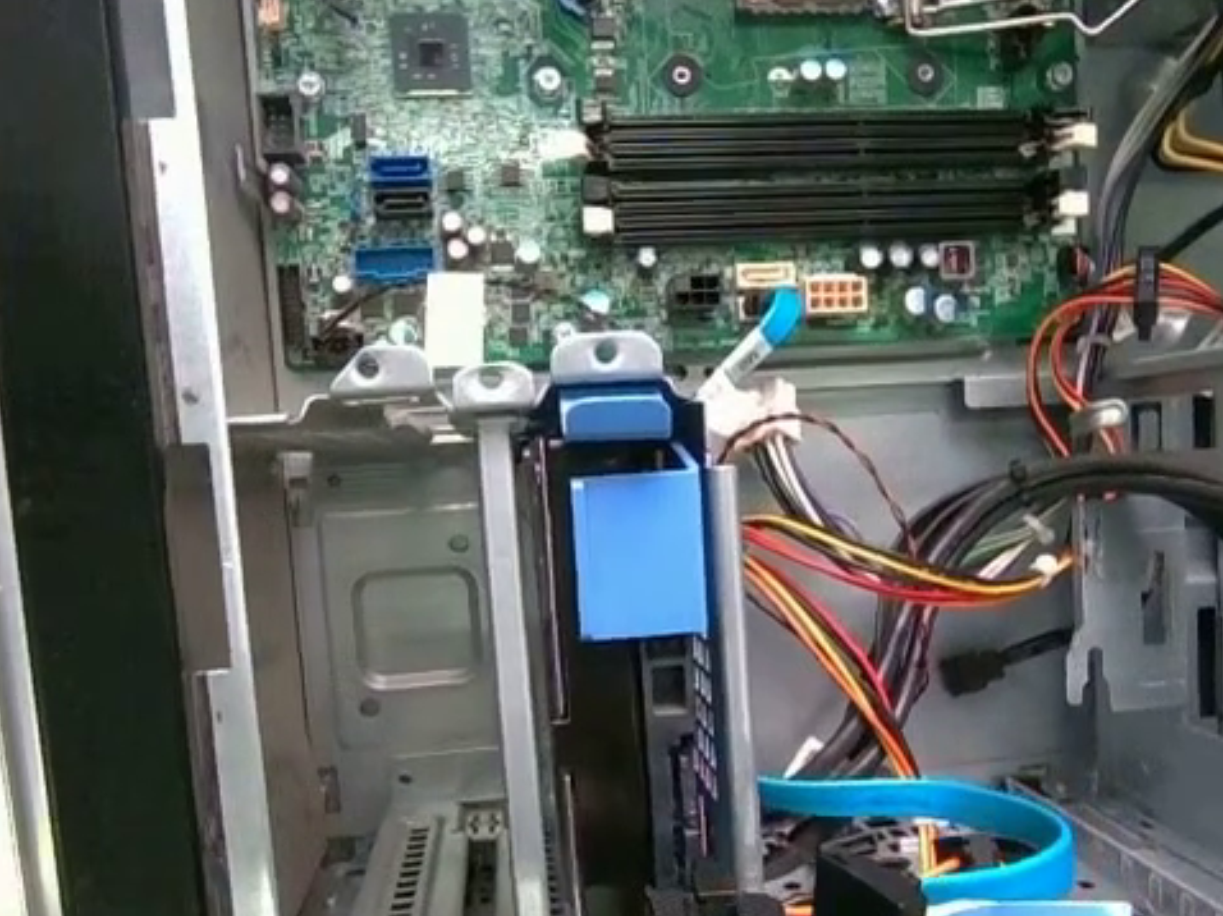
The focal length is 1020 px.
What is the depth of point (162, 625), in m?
0.138
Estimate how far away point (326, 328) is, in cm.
28.3
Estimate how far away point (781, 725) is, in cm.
32.8
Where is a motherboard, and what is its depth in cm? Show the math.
Location: (546, 126)
Opposite edges: (259, 142), (1065, 142)
Span in pixels = 1065 - 259 = 806 px
Actual span ≈ 23.3 cm
Depth = focal length · actual span / span in pixels = 1020 · 23.3 / 806 = 29.5 cm
